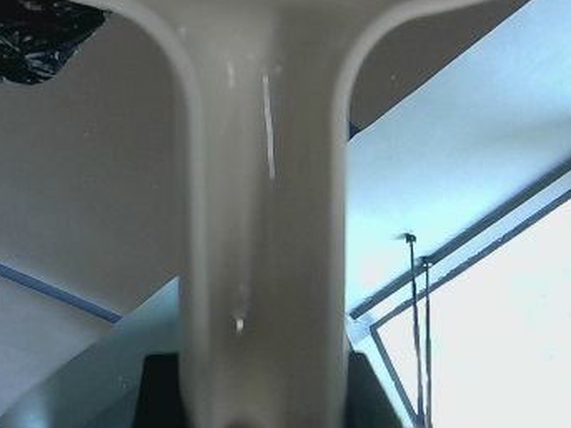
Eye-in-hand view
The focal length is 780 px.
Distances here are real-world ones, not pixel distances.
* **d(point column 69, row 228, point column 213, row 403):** 0.396 m
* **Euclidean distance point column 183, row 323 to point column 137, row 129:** 0.341 m
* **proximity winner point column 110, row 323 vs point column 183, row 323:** point column 183, row 323
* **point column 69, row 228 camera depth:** 0.515 m
